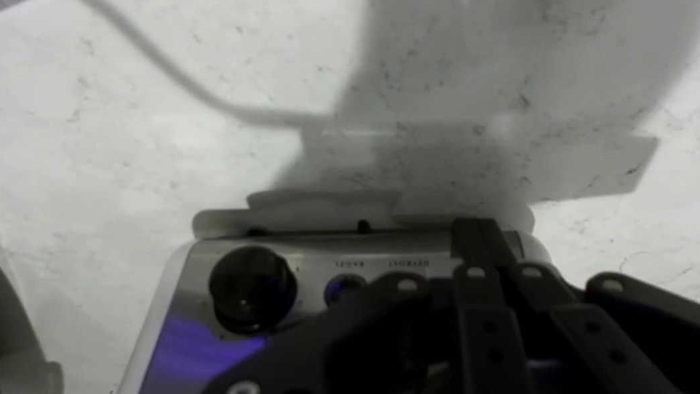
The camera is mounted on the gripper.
Checking: how far is the spot at pixel (624, 195) from my camera right now? Answer in centimetres. Round it. Use a full sentence. Answer: Seen from the camera, the spot at pixel (624, 195) lies at a depth of 20 centimetres.
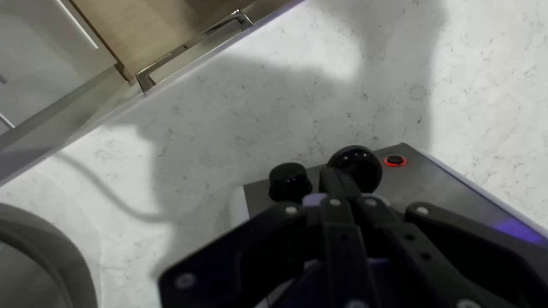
Checking: how far is the larger black knob at pixel (360, 160) from my camera right now? Answer in centimetres. Round it. Use a full sentence. Answer: Seen from the camera, the larger black knob at pixel (360, 160) lies at a depth of 17 centimetres.
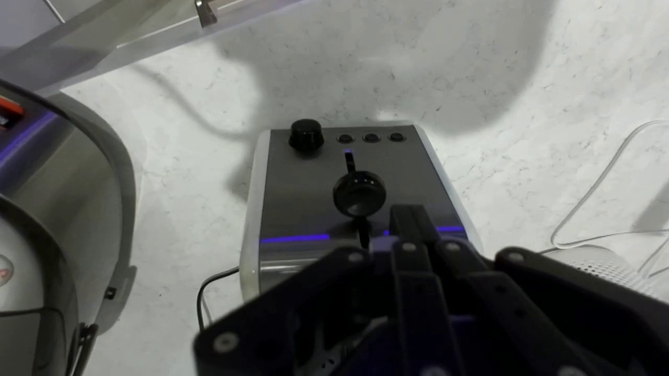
Checking: how far is the buttons at pixel (371, 138) from my camera right now? Answer in centimetres. Round it. Use a full sentence. Answer: Seen from the camera, the buttons at pixel (371, 138) lies at a depth of 32 centimetres.
